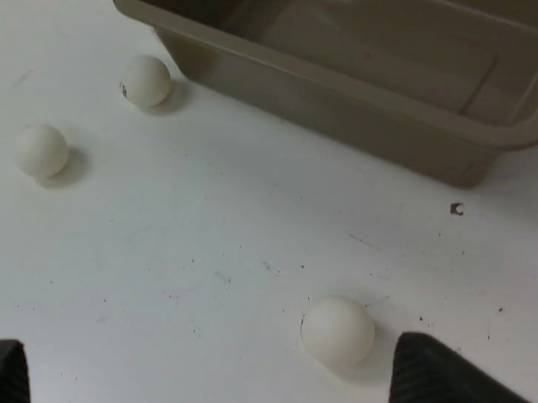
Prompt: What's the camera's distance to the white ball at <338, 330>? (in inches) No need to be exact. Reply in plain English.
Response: The camera is separated from the white ball at <338, 330> by 14in.

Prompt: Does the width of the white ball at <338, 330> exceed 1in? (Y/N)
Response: Y.

